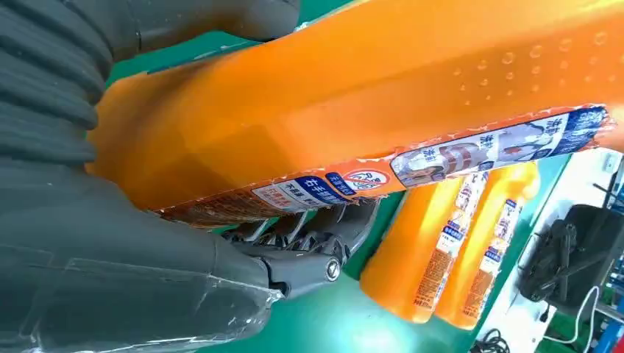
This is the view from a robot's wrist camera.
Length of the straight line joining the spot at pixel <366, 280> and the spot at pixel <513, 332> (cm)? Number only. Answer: 69.1
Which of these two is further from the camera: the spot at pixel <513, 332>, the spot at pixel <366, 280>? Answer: spot at pixel <513, 332>
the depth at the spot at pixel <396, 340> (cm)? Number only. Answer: 46.3
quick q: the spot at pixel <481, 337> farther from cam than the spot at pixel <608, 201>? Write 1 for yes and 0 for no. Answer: 0
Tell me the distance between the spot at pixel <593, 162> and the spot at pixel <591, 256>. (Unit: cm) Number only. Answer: 27.0
